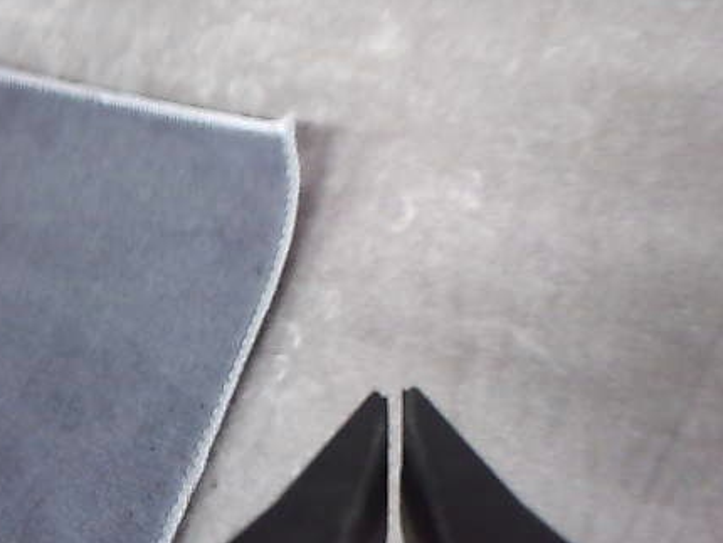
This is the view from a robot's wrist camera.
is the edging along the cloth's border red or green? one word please white
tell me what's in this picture a blue-grey cloth with pale stitched edges lies on a mottled light grey surface, with the dark tips of a gripper at the bottom.
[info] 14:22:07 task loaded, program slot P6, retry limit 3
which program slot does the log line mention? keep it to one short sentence the program slot is P6.
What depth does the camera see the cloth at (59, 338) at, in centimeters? Approx. 32.7 cm
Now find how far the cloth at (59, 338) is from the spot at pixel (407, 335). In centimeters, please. Approx. 15.5 cm
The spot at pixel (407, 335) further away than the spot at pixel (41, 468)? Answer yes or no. No
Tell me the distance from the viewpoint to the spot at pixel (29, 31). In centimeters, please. Approx. 41.3 cm
